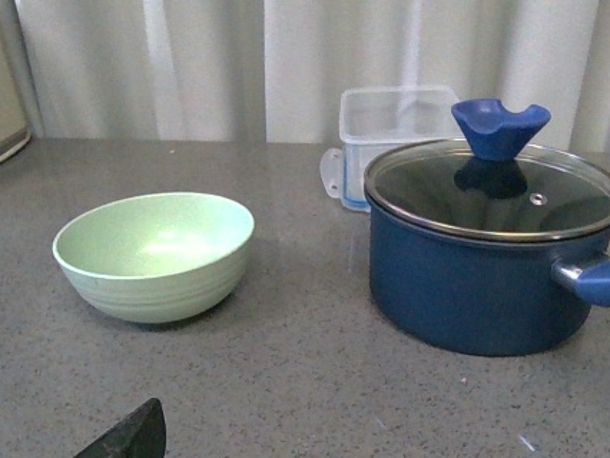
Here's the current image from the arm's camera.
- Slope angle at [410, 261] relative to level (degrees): 84
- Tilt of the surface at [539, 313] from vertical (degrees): 6
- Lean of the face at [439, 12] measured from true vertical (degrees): 1
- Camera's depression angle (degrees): 25
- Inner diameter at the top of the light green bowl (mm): 123
